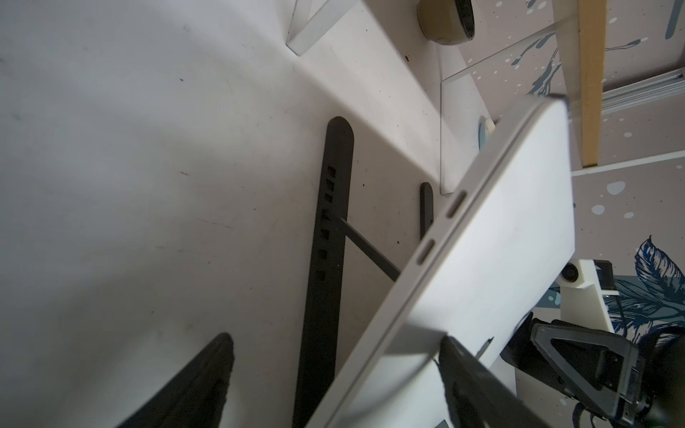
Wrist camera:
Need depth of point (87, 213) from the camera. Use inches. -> 3.6 inches
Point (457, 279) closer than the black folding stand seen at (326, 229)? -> Yes
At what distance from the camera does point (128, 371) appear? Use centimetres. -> 9.5 centimetres
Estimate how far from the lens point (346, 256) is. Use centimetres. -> 19.3 centimetres
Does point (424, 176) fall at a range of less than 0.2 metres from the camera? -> No
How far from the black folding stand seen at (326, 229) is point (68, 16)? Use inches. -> 6.0 inches
